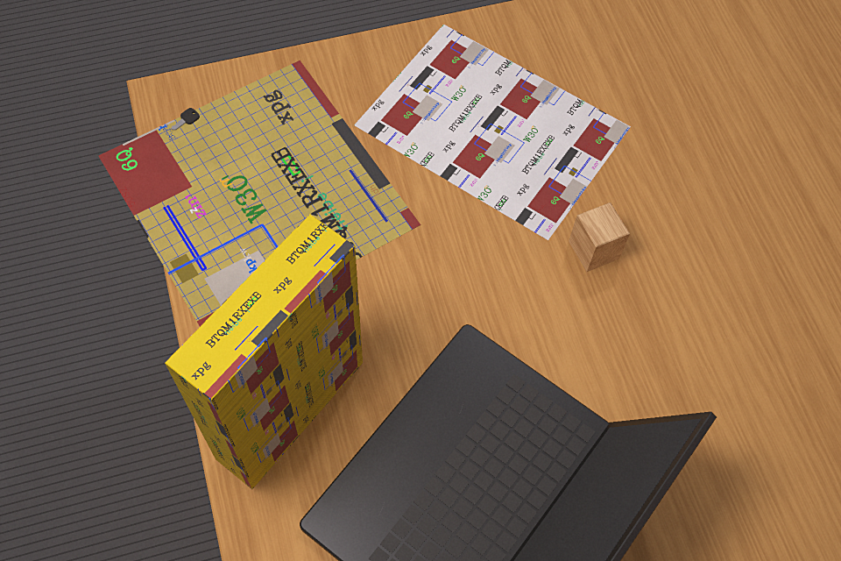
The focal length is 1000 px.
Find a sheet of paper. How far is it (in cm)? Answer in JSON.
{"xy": [494, 130], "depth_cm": 131.2}
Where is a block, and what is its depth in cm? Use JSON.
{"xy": [598, 237], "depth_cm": 116.8}
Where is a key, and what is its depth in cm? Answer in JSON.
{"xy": [187, 118], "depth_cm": 130.3}
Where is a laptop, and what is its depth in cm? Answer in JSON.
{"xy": [499, 470], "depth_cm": 109.2}
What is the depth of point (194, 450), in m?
1.750
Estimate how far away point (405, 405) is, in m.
1.124
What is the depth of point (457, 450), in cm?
110.1
